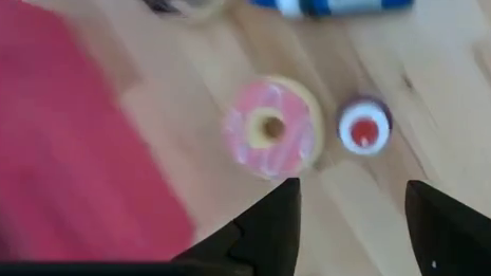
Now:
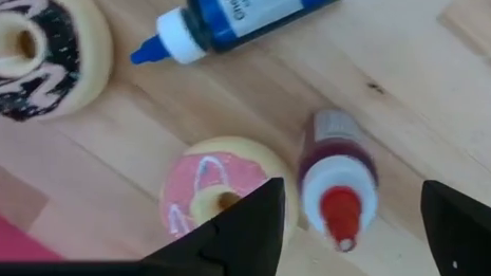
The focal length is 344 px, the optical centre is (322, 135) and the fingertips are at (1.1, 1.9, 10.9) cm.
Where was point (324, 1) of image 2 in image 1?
[396, 8]
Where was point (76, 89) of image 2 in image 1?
[205, 8]
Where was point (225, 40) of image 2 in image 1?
[320, 11]
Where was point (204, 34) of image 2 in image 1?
[306, 1]
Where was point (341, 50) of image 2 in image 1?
[395, 47]
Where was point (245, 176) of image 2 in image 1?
[294, 108]
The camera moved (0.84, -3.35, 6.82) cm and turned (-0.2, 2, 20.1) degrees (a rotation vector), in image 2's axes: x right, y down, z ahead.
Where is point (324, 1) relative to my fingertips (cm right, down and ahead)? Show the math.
In image 1: (396, 8)
Lens distortion: small
Corrected for the turn = (396, 8) rotated by (0.2, -2, -20.1) degrees = (336, -8)
Disparity in x = 336 - 324 = 12 px
Pixels from centre = 336 - 322 = 14 px
Depth = (focal length * move right - pixels from centre * move ahead) / disparity = (344 * 0.84 - 14 * 6.82) / 12 = (288.96 - 95.48) / 12 = 193.48 / 12 = 16.1 cm
Right of the camera = (x - centre x) * depth / focal length = (324 - 322) * 16.1 / 344 = 0.1 cm
Down from the camera = (y - centre y) * depth / focal length = (1 - 135) * 16.1 / 344 = -6.3 cm
Offset = (right, down, depth) - fingertips = (0.1, -6.3, 16.1) - (1.1, 1.9, 10.9) = (-1.0, -8.2, 5.2) cm
Would closing now pinch that exact spot? no
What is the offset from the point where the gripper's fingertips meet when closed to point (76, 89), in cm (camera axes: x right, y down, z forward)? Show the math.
In image 1: (205, 8)
Lens distortion: small
Corrected for the turn = (205, 8) rotated by (0.2, -2, -20.1) degrees = (154, 56)
Disparity in x = 154 - 76 = 78 px
Pixels from centre = 154 - 322 = -168 px
Depth = (focal length * move right - pixels from centre * move ahead) / disparity = (344 * 0.84 - (-168) * 6.82) / 78 = (288.96 - (-1145.76)) / 78 = 1434.72 / 78 = 18.4 cm
Right of the camera ≈ -13.3 cm
Down from the camera ≈ -2.5 cm
Offset = (right, down, depth) - fingertips = (-13.3, -2.5, 18.4) - (1.1, 1.9, 10.9) = (-14.4, -4.4, 7.5) cm
Would closing now pinch that exact spot? no
